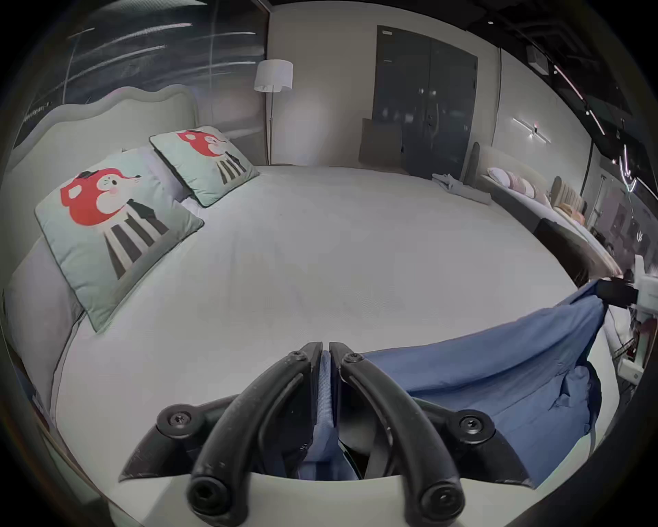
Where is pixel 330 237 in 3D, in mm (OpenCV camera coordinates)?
(2, -59, 453)

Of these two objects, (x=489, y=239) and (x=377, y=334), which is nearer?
(x=377, y=334)

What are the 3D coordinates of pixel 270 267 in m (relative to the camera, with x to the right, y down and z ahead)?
(-0.115, 0.009, 0.366)

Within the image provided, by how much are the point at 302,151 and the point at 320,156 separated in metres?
0.243

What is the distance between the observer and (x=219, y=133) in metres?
0.722

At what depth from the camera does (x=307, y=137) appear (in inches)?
84.62

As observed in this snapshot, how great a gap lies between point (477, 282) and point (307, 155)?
8.189ft

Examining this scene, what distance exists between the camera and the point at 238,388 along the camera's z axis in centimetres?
19.3

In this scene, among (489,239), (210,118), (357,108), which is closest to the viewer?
(489,239)

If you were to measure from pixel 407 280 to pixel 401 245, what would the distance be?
0.396 feet

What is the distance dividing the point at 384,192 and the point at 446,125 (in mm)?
2419

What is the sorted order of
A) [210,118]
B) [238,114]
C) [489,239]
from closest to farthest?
[489,239] → [210,118] → [238,114]

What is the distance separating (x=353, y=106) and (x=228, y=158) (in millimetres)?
2061

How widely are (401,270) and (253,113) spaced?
7.852 ft

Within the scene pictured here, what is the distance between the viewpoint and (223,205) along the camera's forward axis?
23.77 inches

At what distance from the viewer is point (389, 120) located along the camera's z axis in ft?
6.525

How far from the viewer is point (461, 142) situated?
79.35 inches

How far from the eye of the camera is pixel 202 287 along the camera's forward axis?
315 millimetres

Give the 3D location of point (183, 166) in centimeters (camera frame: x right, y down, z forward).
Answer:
(-54.4, -35.6, 53.0)

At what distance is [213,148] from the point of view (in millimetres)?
636

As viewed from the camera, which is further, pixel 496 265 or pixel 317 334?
pixel 496 265

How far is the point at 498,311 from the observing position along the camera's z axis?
0.946ft

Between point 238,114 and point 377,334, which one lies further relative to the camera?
point 238,114
